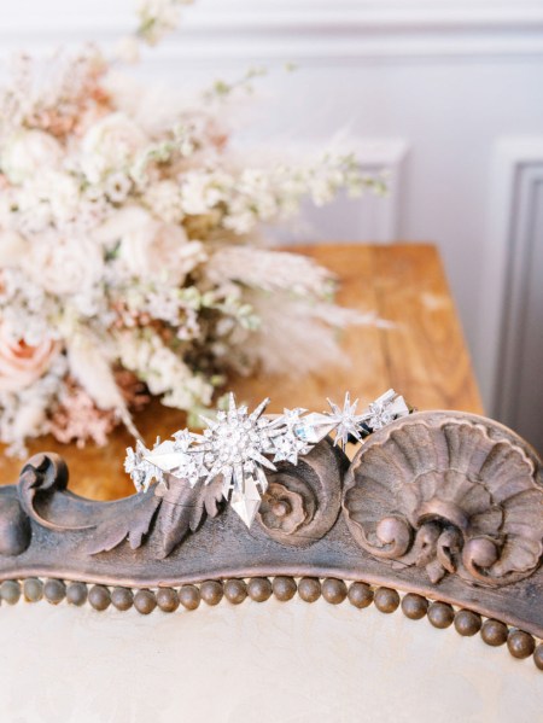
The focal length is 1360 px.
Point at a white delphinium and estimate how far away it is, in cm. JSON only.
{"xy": [163, 371], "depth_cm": 107.4}
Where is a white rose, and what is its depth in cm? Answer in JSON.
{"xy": [151, 245], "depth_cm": 106.5}
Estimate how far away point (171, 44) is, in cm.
153.0
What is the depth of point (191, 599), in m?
0.75
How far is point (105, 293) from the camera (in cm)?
107.2
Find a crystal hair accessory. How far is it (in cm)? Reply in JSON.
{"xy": [252, 447], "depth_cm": 71.6}
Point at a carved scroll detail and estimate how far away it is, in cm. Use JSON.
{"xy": [304, 497], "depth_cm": 71.8}
